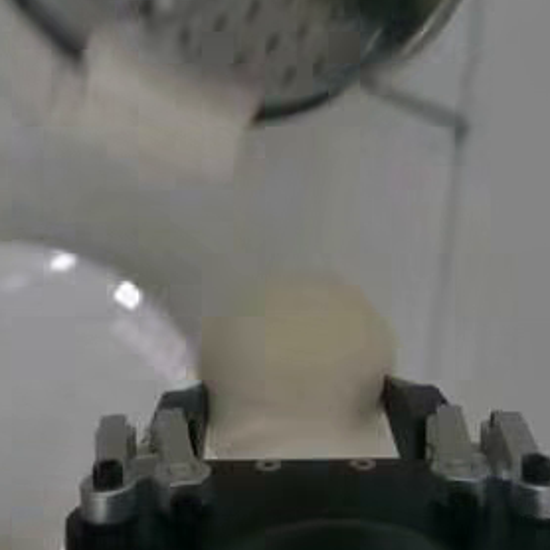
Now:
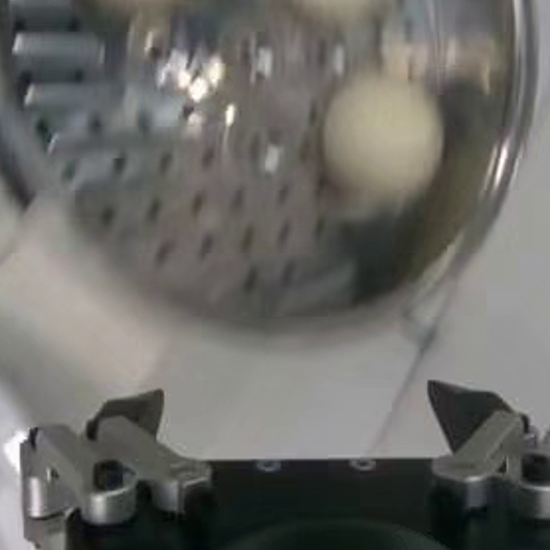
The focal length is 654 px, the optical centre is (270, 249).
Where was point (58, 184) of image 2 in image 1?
[100, 29]
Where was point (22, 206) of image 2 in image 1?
[75, 60]
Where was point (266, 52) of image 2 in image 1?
out of view
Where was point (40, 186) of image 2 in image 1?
[88, 30]
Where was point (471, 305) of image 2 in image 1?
[489, 83]
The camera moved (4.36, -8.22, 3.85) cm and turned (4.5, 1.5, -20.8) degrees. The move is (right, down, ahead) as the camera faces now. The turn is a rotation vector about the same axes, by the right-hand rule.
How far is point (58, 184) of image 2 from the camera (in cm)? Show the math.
Match in image 1: (100, 29)
Lens distortion: small
Without the rotation = (100, 29) rotated by (-4.5, -1.5, 20.8) degrees = (165, 35)
Parallax in y = 35 − 184 = -149 px
Pixels from centre = 35 − 249 = -214 px
Depth = (focal length × move down − pixels from centre × move ahead) ÷ parallax = (654 × (-8.22) − (-214) × 3.85) ÷ (-149) = (-5375.88 − (-823.9)) ÷ (-149) = -4551.98 ÷ (-149) = 30.6 cm
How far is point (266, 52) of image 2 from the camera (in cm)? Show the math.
Match in image 1: out of view, so can't triangulate
Depth ≈ 36.5 cm
